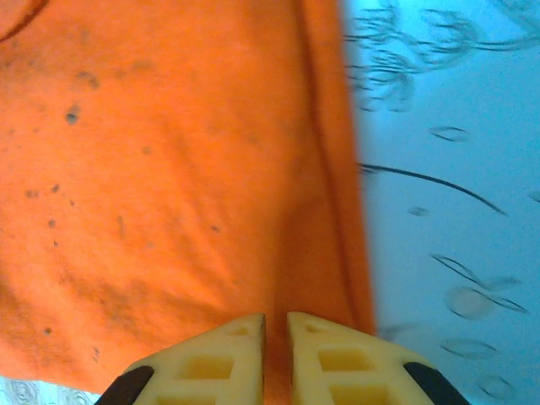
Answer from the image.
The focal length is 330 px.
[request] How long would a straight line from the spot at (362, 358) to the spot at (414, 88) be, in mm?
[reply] ~63mm
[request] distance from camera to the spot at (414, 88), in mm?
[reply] ~78mm
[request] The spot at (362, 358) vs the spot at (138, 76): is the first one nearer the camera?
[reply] yes
